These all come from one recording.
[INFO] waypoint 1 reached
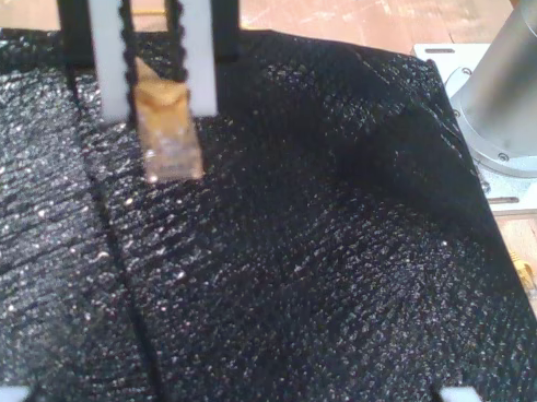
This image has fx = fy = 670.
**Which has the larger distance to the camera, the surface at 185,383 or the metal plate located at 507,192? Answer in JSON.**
{"result": "metal plate located at 507,192"}

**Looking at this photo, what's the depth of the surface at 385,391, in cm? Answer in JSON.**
{"result_cm": 37.9}

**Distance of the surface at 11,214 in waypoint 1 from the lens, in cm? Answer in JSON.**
{"result_cm": 38.6}

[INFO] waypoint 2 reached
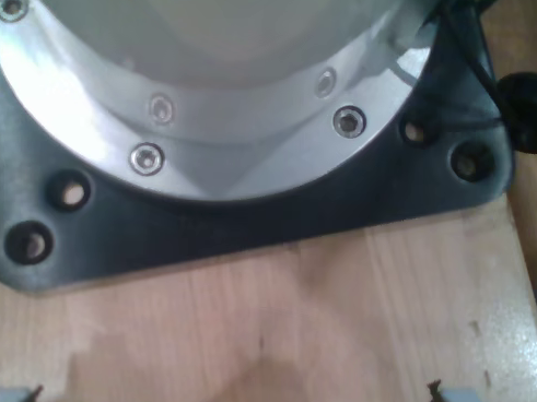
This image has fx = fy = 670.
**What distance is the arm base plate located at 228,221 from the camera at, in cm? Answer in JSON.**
{"result_cm": 18.0}

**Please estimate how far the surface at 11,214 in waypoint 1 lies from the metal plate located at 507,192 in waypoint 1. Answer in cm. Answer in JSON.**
{"result_cm": 39.9}

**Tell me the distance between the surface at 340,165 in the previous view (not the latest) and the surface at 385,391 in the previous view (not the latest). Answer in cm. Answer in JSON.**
{"result_cm": 15.8}

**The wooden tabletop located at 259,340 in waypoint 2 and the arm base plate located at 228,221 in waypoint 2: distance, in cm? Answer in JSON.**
{"result_cm": 3.3}

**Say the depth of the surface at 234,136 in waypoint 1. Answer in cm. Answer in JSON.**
{"result_cm": 45.3}

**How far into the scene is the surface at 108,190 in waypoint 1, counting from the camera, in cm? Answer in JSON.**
{"result_cm": 40.8}

